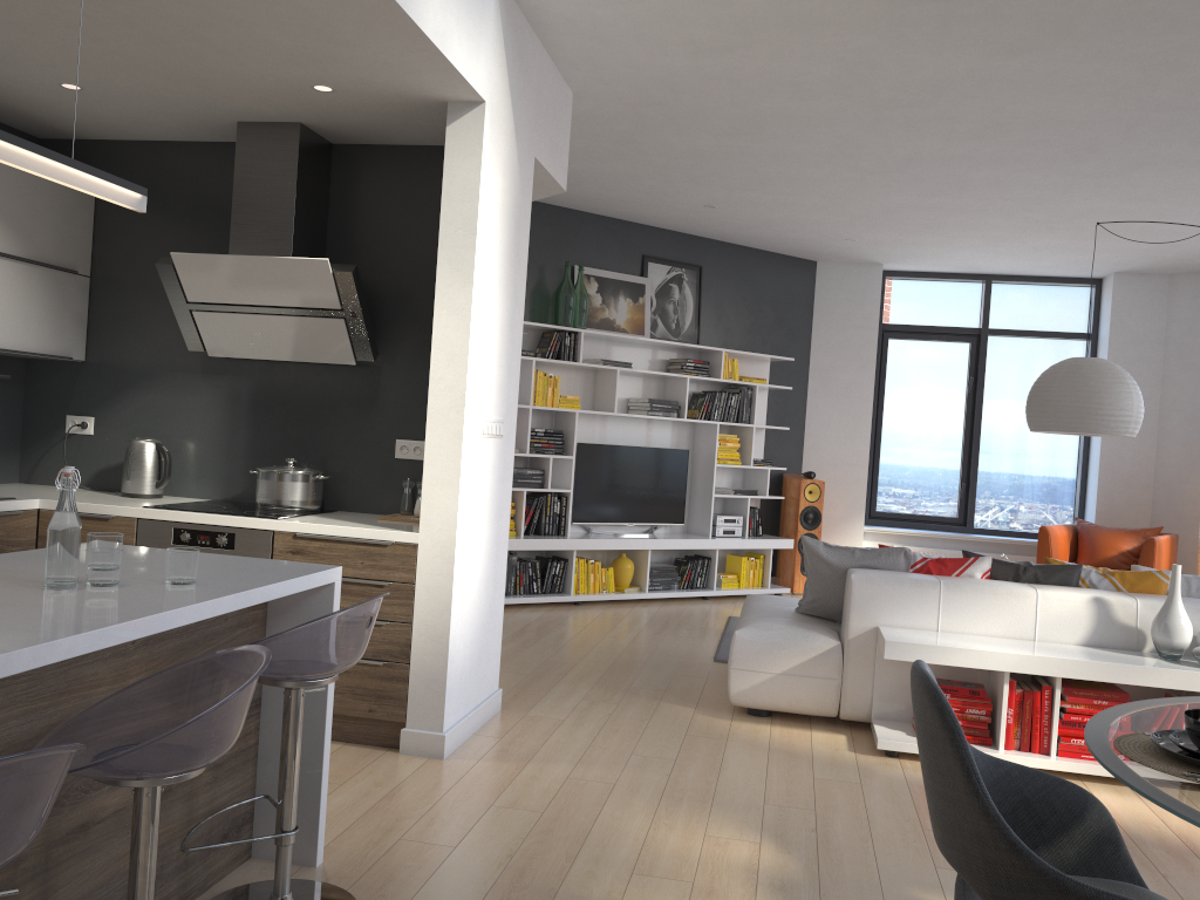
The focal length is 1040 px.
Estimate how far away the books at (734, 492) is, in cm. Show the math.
Opposite edges: (714, 490), (760, 493)
Real size ≈ 38.7 cm
Size in the image = sqrt((760 - 714)^2 + (493 - 490)^2) = 46 px
Depth = focal length * real size / size in the image = 1040 * 38.7 / 46 = 875.0 cm
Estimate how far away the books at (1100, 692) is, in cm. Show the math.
Opposite edges: (1061, 686), (1129, 695)
Real size ≈ 28.7 cm
Size in the image = sqrt((1129 - 1061)^2 + (695 - 686)^2) = 69 px
Depth = focal length * real size / size in the image = 1040 * 28.7 / 69 = 432.6 cm
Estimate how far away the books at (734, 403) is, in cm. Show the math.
Opposite edges: (737, 387), (737, 423)
Real size ≈ 30.3 cm
Size in the image = 423 - 387 = 36 px
Depth = focal length * real size / size in the image = 1040 * 30.3 / 36 = 875.3 cm
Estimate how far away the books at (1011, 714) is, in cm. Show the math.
Opposite edges: (1014, 679), (1009, 750)
Real size ≈ 30.5 cm
Size in the image = sqrt((1014 - 1009)^2 + (750 - 679)^2) = 71 px
Depth = focal length * real size / size in the image = 1040 * 30.5 / 71 = 446.8 cm
